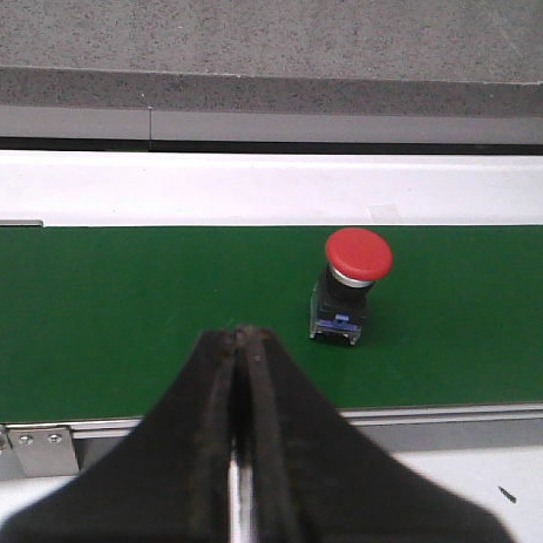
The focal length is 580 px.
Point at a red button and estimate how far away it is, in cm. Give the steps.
Position in the image: (360, 252)
Edges: (326, 254), (392, 254)
Apparent size = 392 − 326 = 66 px
True size ≈ 3.8 cm
Distance = focal length × true size / apparent size = 580 × 3.8 / 66 = 33.4 cm
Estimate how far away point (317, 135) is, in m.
0.59
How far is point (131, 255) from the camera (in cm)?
40.7
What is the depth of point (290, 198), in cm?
55.7
